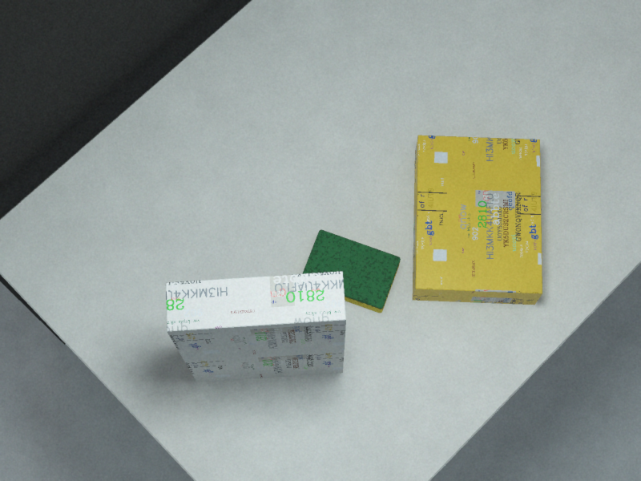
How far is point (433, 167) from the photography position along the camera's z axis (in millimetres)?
1539

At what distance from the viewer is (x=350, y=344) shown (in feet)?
5.02

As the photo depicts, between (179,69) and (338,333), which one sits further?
(179,69)

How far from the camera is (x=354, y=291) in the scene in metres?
1.52

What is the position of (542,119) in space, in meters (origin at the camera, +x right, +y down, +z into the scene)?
(0.310, -0.169, 1.623)

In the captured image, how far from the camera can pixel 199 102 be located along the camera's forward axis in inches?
64.34

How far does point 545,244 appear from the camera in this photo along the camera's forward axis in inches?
61.77

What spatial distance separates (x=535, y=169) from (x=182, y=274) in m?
0.49

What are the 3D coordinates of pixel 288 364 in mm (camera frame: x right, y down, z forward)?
(-40, 153, 1441)

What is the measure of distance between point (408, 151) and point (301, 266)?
221mm

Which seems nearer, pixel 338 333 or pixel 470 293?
pixel 338 333

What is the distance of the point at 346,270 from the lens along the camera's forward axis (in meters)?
1.53

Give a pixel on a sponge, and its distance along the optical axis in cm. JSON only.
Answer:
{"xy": [358, 268], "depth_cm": 153.0}

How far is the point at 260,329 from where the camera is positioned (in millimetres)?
1249

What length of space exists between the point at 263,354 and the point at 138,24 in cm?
48.2

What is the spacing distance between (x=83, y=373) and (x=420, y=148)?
97.3 centimetres

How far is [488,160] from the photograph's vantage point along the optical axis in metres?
1.54

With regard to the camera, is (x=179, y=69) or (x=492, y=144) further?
(x=179, y=69)
